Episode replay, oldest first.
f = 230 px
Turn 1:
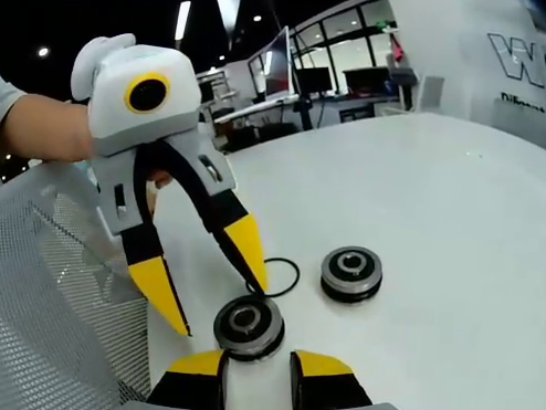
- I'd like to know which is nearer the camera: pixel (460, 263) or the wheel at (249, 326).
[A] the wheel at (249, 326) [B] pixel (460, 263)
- [A]
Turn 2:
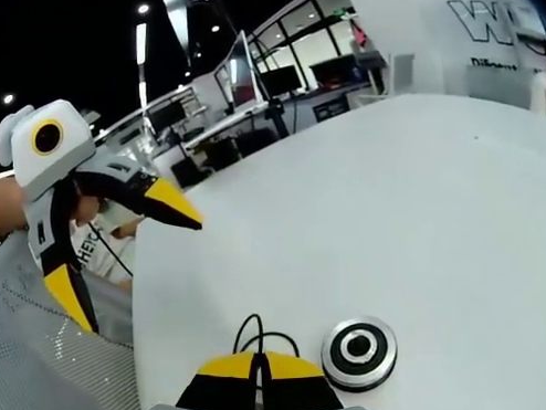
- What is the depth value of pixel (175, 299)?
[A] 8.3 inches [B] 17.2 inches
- [A]
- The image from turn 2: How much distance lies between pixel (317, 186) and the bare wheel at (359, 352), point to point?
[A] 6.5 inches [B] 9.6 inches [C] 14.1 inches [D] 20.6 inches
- [B]
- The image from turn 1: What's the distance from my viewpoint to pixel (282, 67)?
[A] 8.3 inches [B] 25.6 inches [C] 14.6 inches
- [B]
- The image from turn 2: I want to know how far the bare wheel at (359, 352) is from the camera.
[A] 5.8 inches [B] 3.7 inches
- [B]
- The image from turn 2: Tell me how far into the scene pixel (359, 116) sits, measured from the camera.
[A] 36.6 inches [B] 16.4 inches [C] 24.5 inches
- [C]
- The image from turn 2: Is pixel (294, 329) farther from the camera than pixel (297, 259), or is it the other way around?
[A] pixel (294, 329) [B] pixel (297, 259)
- [B]
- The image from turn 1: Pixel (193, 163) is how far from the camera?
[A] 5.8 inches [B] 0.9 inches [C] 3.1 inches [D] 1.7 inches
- [A]
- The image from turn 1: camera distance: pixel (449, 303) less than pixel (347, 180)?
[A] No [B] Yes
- [B]
